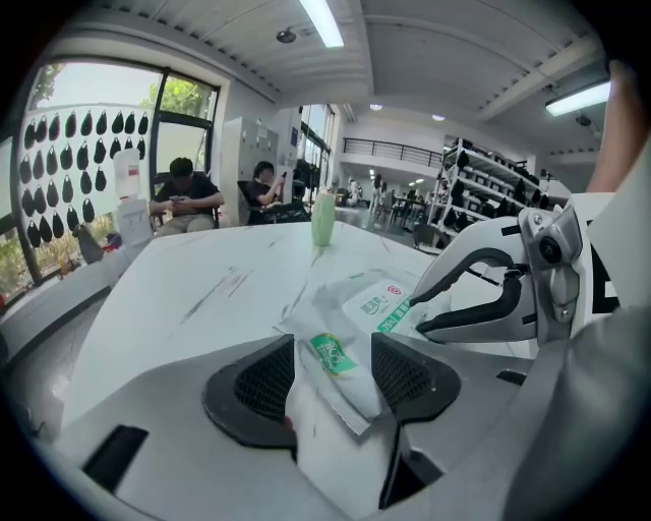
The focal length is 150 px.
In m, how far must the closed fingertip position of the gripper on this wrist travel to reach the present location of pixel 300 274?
0.157

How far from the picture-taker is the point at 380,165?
5.255m

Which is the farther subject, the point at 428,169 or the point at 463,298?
the point at 428,169

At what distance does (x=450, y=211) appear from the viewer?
180.4cm

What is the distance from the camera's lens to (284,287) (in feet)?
0.702

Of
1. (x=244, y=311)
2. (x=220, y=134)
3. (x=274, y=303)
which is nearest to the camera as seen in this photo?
(x=244, y=311)

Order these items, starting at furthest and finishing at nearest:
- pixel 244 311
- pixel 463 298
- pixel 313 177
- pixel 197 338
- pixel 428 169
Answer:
pixel 428 169, pixel 313 177, pixel 463 298, pixel 244 311, pixel 197 338

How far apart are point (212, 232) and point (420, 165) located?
677.2cm

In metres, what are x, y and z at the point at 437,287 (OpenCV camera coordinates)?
(0.096, 0.025, 0.119)

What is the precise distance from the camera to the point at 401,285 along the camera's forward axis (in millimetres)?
190

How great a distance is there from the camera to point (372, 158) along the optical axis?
5.223 m

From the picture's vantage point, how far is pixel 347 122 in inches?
192.04

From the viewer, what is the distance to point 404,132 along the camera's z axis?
14.750 feet

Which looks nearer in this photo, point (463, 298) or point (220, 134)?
point (463, 298)

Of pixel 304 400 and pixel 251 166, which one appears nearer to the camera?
pixel 304 400

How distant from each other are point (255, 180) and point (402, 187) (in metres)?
5.556

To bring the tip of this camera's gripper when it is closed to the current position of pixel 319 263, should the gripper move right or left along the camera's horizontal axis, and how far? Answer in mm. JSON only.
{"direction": "left", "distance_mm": 28}

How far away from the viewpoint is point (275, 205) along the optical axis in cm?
173.3

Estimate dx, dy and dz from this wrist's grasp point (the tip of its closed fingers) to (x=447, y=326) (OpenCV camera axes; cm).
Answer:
(9.6, 0.6, 0.1)

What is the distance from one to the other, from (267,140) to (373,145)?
4.732 m

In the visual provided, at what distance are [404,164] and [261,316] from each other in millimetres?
6718

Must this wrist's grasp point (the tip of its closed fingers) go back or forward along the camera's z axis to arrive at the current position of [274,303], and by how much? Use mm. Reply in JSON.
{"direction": "forward", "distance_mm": 69}

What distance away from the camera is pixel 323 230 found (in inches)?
14.35

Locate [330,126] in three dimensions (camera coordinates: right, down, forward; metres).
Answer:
(0.005, -5.267, 4.994)

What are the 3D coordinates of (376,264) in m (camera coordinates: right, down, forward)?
(0.102, 0.011, 0.327)

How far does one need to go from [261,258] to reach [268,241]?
98 mm

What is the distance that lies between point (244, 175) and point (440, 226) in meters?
2.920
